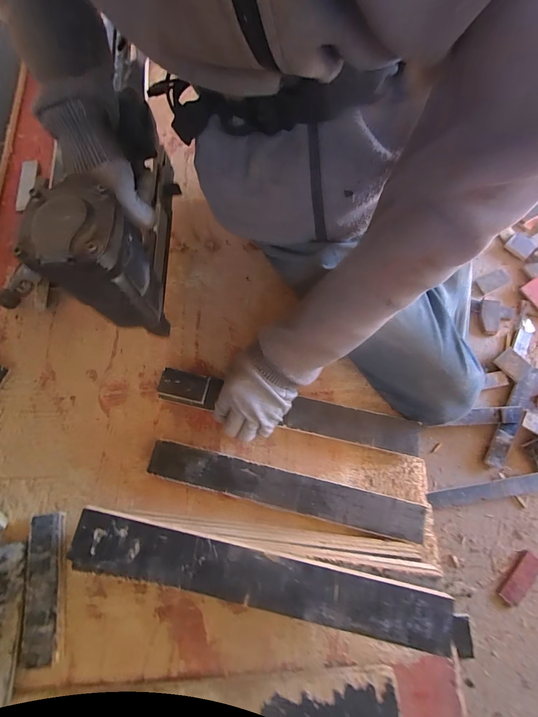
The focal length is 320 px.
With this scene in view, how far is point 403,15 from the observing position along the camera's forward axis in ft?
0.536

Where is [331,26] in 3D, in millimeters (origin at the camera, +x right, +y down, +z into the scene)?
(37, -198, 193)

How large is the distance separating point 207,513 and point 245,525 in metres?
0.054

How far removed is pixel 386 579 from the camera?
1.035ft

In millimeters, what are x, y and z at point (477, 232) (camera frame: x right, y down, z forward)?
(156, -94, 241)

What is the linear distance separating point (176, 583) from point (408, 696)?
0.323 meters

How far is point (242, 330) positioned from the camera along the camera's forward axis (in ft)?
1.663

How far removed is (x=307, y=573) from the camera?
0.311 m

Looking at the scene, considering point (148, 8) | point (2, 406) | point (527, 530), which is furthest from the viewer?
point (527, 530)

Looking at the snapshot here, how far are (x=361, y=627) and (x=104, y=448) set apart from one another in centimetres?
37.5

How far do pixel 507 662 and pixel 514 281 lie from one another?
1207mm

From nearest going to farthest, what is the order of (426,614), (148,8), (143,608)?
(148,8) < (426,614) < (143,608)

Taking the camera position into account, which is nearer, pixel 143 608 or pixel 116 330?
pixel 143 608

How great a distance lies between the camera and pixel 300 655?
388 millimetres

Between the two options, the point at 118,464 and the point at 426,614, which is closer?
the point at 426,614

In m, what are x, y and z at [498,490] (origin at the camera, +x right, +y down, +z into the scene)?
(0.722, 0.416, 1.017)

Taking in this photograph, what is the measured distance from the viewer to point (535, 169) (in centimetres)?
19.4

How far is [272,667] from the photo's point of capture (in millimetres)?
382

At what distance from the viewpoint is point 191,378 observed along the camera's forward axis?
46.1 cm

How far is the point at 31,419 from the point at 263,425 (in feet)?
1.144

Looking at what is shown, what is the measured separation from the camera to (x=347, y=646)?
0.394 m

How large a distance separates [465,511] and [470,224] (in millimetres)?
1088

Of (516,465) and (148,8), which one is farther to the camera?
(516,465)
